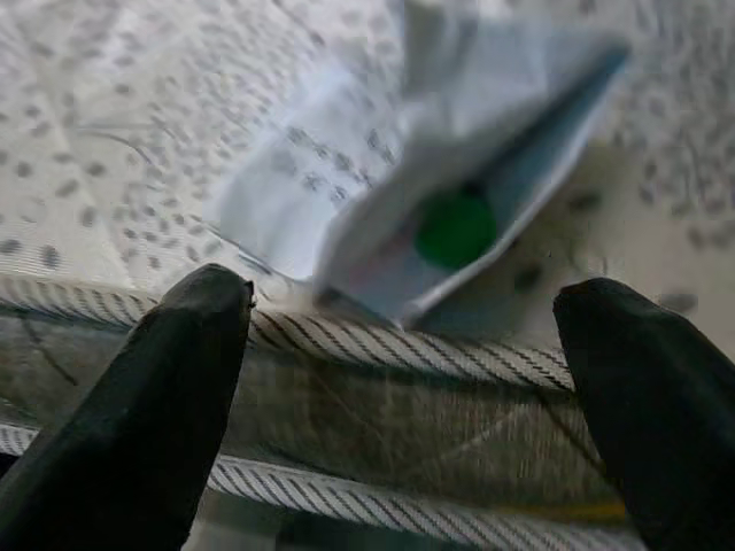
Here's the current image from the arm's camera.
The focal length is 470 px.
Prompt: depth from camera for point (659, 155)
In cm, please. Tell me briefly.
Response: Roughly 11.4 centimeters from the viewpoint.

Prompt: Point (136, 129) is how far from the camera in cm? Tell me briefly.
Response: Close to 15.7 centimeters.

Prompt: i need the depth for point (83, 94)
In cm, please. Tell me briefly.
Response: The depth is 17.1 centimeters.

